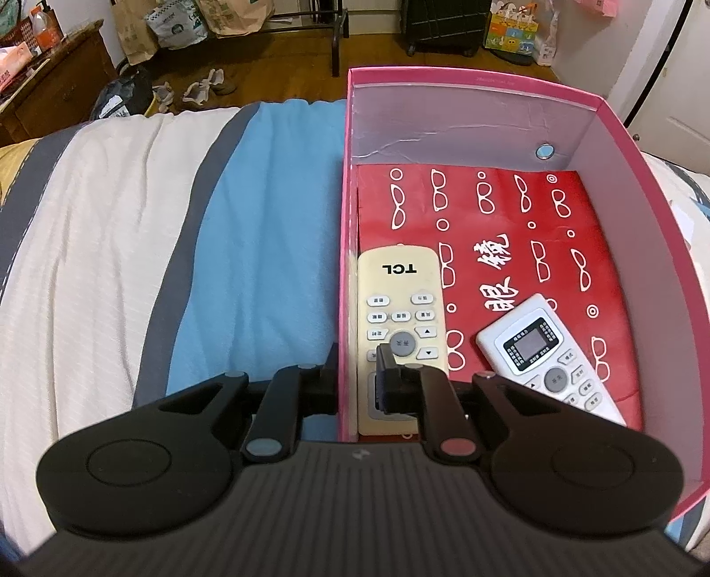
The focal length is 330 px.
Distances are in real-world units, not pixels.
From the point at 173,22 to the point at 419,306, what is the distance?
134.5 centimetres

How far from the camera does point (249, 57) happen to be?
1144 millimetres

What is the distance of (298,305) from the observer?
0.235m

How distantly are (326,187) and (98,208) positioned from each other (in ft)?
0.855

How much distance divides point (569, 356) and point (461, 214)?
13.3cm

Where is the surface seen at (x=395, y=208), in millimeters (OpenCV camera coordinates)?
(28, -51, 252)

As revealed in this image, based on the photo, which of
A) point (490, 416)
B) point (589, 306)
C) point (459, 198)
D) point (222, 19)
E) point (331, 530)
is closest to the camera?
point (331, 530)

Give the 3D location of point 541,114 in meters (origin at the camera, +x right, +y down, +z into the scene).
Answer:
(0.146, -0.128, 0.216)

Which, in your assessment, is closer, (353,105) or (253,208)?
(353,105)

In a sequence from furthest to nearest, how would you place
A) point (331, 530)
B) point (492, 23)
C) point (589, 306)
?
point (492, 23), point (589, 306), point (331, 530)

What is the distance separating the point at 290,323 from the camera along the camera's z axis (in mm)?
228

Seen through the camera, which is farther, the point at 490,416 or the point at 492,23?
the point at 492,23

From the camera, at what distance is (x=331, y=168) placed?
0.290 m

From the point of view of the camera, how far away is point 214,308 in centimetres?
23.4

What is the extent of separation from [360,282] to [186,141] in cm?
27.4

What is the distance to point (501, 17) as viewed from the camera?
3.435ft

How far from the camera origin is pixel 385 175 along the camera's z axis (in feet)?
0.848

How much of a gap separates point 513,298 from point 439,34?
1.317 m

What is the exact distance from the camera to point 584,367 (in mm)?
176

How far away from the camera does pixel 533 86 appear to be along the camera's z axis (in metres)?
0.196

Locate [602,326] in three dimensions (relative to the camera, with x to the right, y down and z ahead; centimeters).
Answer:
(17.7, 3.7, 19.3)

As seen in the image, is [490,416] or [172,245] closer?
[490,416]

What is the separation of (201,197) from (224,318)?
0.409 feet
